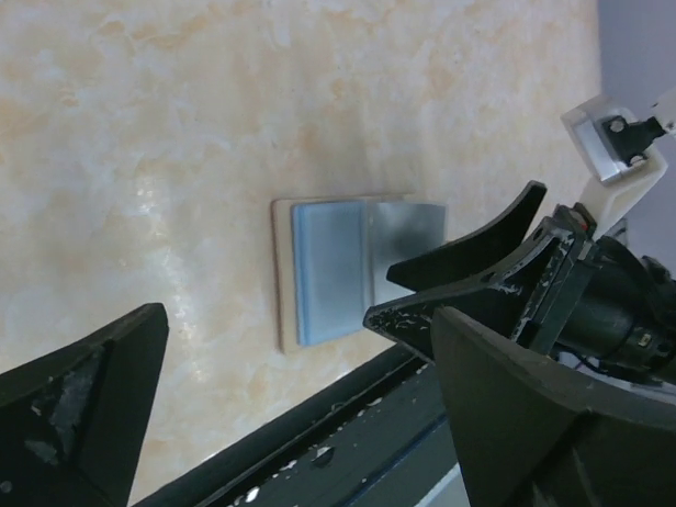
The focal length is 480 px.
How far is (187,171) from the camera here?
26.4 centimetres

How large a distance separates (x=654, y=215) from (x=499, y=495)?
0.79 meters

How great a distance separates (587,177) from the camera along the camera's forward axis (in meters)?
0.67

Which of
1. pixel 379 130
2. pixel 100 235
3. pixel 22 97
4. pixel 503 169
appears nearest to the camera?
pixel 22 97

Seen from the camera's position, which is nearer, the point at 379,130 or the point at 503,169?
the point at 379,130

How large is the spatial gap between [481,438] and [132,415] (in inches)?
3.31

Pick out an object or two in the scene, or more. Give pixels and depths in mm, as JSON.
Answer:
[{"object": "card holder", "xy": [327, 268], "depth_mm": 330}]

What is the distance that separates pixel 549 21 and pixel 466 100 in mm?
207

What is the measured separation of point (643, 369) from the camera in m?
0.27

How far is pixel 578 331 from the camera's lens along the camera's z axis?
0.27m

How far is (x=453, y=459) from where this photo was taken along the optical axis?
46.2cm

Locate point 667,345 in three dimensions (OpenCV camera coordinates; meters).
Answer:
(0.171, 0.048, 0.262)

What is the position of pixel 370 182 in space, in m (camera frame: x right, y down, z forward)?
(0.024, -0.054, 0.370)

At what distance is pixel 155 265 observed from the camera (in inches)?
9.96

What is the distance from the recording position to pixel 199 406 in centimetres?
27.6

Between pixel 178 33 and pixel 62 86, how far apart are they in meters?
0.07

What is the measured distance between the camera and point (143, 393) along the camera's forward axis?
0.403 feet

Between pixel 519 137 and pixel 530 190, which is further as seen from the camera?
pixel 519 137
